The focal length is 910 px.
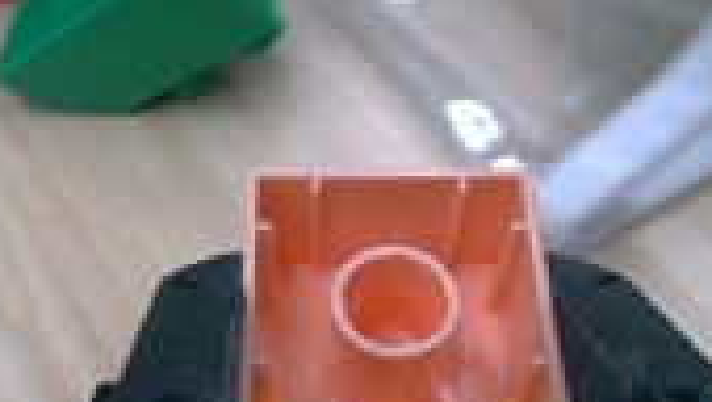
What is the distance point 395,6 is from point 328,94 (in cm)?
2.6

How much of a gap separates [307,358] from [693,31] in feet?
0.392

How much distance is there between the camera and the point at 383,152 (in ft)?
0.512

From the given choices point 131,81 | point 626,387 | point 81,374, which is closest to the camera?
point 626,387

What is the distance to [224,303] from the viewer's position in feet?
0.274

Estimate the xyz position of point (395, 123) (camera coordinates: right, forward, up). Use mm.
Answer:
(7, 161, 13)

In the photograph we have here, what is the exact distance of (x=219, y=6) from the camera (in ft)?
0.463

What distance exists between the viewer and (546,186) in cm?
14.0

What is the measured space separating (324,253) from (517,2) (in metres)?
0.102

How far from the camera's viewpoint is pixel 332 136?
159mm

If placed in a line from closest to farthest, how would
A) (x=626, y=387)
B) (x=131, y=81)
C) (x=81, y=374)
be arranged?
(x=626, y=387), (x=81, y=374), (x=131, y=81)

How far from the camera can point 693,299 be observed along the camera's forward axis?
13.9cm

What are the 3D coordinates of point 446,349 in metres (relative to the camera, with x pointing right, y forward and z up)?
(0.008, 0.082, -0.013)

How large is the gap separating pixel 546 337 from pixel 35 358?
80 millimetres

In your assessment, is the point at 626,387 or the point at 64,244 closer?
the point at 626,387

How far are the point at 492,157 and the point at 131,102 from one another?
0.204ft

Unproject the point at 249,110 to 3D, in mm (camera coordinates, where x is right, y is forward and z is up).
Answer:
(-19, 162, 16)

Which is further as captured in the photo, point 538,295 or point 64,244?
point 64,244

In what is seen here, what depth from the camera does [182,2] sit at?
140 mm

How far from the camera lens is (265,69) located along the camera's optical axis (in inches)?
6.64

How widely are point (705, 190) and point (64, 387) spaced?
106mm

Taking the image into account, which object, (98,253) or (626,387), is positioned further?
(98,253)

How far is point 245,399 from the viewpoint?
0.078 m
